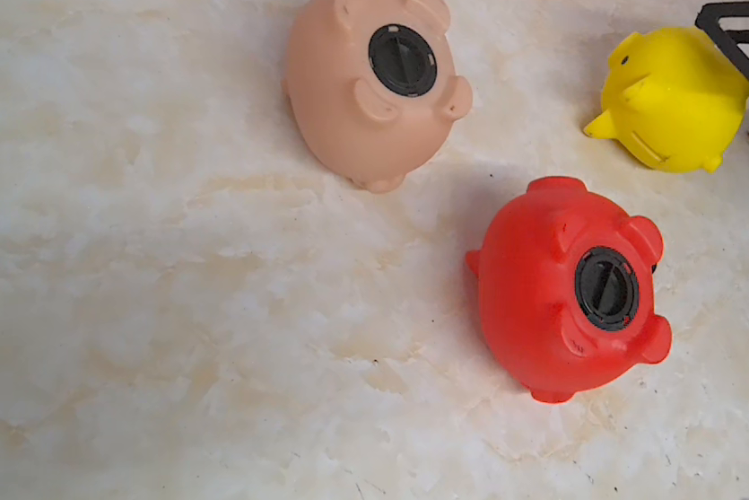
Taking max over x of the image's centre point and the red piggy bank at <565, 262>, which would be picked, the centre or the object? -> the object
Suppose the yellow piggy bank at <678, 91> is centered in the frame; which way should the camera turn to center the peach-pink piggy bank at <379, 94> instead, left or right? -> left
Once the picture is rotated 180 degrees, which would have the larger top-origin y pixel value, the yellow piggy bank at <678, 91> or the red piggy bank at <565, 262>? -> the yellow piggy bank
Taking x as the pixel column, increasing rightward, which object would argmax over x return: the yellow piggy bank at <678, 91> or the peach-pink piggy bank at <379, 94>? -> the yellow piggy bank
